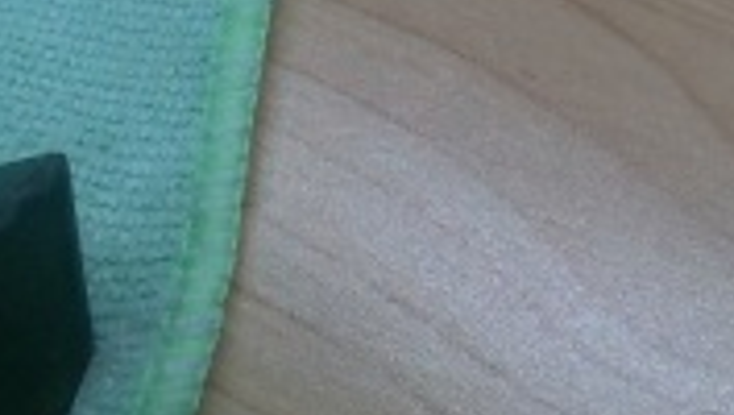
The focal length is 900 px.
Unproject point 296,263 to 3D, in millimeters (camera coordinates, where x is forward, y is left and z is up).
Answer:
(102, 8, -6)

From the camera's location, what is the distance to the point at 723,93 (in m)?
0.10

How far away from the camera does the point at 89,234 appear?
0.10 m

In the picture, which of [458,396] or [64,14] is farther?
[64,14]

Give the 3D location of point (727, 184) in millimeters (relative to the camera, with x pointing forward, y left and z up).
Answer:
(101, -42, 3)

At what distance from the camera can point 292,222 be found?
10.4cm

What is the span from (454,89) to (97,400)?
0.172ft

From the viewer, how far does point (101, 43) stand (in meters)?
0.11

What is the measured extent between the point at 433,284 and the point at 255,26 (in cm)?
4.0

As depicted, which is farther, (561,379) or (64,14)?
(64,14)

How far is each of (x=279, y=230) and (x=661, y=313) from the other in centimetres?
4.3

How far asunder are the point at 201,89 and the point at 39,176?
1.31 inches

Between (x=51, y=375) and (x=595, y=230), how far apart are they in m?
0.06

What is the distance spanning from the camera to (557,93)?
0.11m

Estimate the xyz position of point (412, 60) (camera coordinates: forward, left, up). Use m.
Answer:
(0.110, -0.006, 0.018)

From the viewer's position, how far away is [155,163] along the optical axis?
4.25 inches

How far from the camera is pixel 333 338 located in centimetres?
9.9

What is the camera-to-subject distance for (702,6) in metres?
0.11

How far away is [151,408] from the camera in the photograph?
0.10 metres
